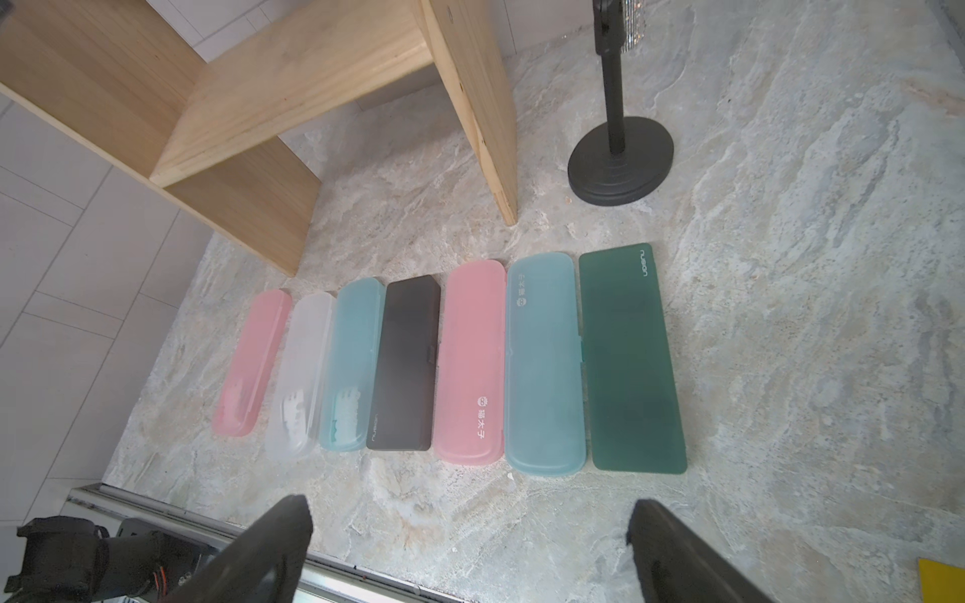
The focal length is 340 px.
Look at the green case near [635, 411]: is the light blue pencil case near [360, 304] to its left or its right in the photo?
left

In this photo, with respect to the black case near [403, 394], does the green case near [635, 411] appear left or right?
right

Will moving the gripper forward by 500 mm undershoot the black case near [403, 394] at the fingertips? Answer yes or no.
no

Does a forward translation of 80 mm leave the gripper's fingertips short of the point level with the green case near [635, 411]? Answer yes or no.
yes

